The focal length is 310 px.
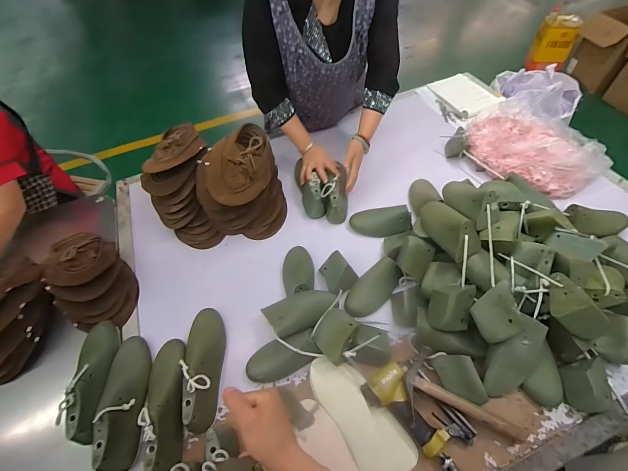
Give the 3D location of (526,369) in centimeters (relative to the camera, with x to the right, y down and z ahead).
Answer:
(42.6, 26.9, 61.7)

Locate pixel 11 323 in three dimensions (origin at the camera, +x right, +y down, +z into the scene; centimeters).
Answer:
(-67.9, 19.7, 69.2)

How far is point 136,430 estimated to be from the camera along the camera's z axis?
611 millimetres

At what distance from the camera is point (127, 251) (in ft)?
3.088

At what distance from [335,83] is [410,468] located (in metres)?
0.949

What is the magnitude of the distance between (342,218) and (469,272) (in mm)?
369

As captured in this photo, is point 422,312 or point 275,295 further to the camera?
point 275,295

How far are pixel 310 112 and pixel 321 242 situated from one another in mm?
461

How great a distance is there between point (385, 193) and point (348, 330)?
0.624 meters

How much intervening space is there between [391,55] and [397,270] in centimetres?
60.5

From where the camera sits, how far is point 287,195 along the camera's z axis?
99.7 cm

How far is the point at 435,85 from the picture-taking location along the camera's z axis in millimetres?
1289

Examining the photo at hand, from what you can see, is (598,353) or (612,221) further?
(612,221)

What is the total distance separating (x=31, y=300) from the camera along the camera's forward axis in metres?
0.728

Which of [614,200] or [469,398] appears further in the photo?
[614,200]

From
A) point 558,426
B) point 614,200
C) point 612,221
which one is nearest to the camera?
point 558,426

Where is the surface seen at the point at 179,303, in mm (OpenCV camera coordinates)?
(-358, 181, 819)

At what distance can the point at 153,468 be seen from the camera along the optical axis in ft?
1.784

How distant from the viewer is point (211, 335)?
702mm

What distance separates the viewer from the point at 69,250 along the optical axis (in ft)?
2.487

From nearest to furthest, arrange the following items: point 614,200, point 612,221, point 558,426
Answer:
point 558,426 → point 612,221 → point 614,200

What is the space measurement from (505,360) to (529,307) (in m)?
0.125

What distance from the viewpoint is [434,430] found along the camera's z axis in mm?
586
